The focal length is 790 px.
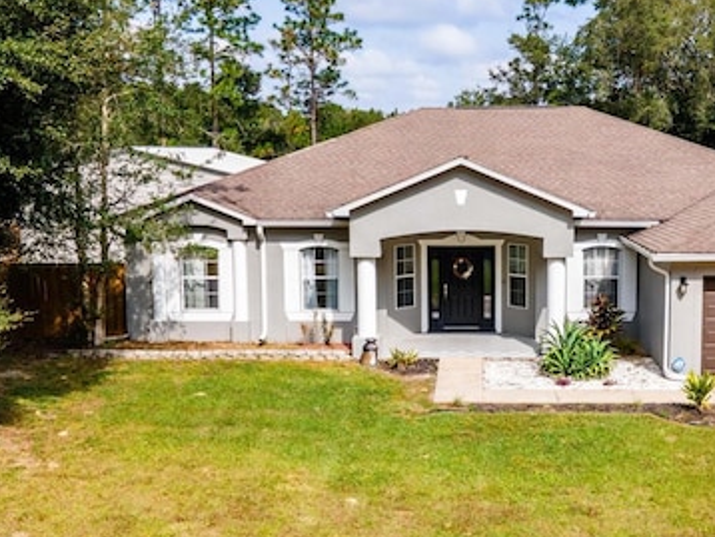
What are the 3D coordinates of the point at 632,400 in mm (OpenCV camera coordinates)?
(4793, 2310, 13408)

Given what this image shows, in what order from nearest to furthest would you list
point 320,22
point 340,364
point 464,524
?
1. point 464,524
2. point 340,364
3. point 320,22

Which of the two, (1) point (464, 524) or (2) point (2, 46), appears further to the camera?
(2) point (2, 46)

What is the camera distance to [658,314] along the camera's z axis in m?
15.6

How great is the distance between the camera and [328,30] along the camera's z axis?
48.9m

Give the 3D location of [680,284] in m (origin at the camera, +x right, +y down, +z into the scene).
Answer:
(6.24, 0.31, 14.74)

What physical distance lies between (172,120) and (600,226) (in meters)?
9.60

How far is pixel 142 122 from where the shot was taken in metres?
17.4

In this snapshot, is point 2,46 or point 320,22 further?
point 320,22

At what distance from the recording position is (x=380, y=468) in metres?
10.8

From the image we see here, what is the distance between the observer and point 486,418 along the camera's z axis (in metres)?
12.9

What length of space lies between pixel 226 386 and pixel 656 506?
8637 millimetres

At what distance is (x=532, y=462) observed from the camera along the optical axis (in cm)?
1076

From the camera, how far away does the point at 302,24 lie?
4849 centimetres

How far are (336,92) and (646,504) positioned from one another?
44.1 meters

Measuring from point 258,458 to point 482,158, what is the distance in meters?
11.2

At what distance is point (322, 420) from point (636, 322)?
8.23 m

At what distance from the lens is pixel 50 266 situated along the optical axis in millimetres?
19607

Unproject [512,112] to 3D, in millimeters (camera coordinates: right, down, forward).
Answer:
(4470, -4503, 22524)

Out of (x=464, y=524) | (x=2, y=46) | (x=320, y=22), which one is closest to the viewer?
(x=464, y=524)

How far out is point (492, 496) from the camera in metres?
9.65

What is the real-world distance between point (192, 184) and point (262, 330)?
650 centimetres

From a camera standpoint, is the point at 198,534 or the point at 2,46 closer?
the point at 198,534
